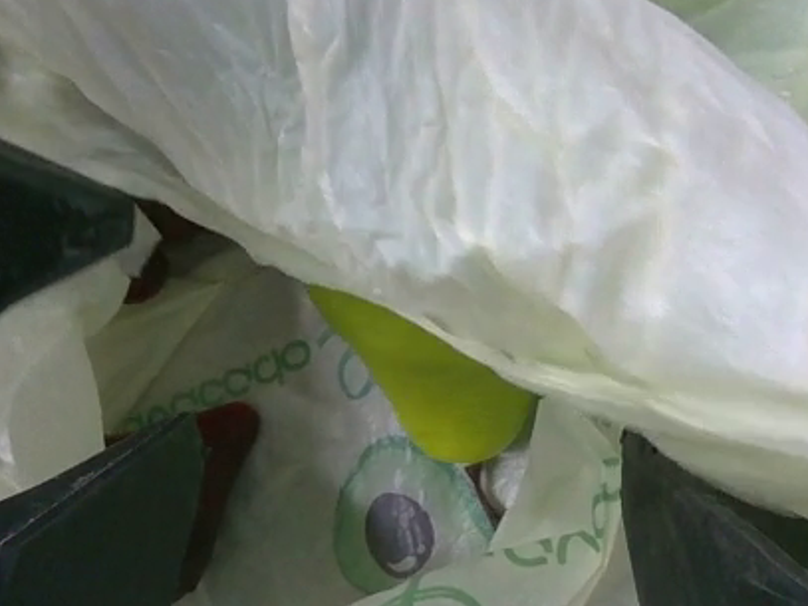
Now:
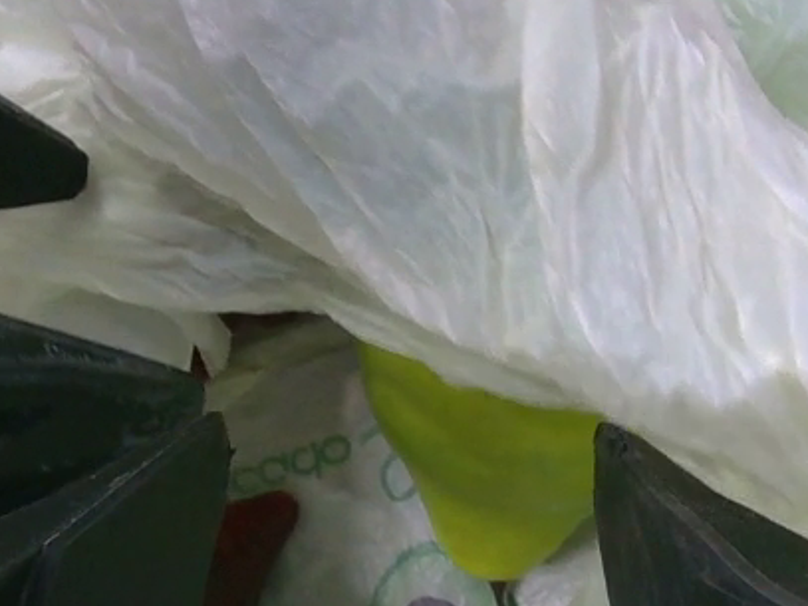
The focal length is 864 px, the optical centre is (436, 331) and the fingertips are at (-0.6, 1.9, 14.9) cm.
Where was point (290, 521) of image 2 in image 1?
[252, 432]
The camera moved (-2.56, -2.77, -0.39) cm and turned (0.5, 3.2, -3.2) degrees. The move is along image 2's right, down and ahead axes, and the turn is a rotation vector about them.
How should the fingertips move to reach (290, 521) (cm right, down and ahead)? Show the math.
In image 1: (252, 432)
Lens distortion: small
Corrected for the turn = (252, 432) rotated by (-0.5, -3.2, 3.2) degrees = (195, 429)
Shift in x = 195 - 290 = -95 px
Pixels from centre = 195 - 436 = -241 px
Depth = (focal length * move right - pixels from centre * move ahead) / shift = (864 * (-2.56) - (-241) * (-0.39)) / (-95) = (-2211.84 - 93.99) / (-95) = -2305.83 / (-95) = 24.3 cm
Right of the camera = (x - centre x) * depth / focal length = (290 - 436) * 24.3 / 864 = -4.1 cm
Down from the camera = (y - centre y) * depth / focal length = (521 - 331) * 24.3 / 864 = 5.3 cm
From the fingertips = (right, down, depth) - fingertips = (-4.1, 5.3, 24.3) - (-0.6, 1.9, 14.9) = (-3.5, 3.4, 9.4) cm
Would the fingertips close on that exact spot? no
